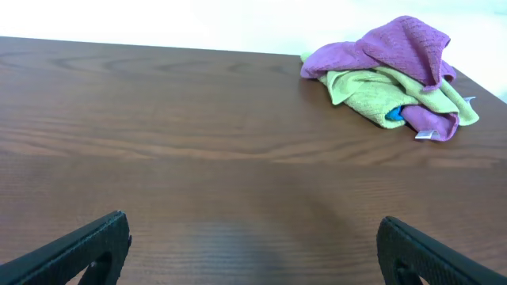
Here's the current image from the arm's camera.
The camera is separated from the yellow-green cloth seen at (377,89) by forty centimetres.
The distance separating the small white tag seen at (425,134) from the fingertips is thirty-eight centimetres.
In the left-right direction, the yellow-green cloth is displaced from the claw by twenty centimetres right.
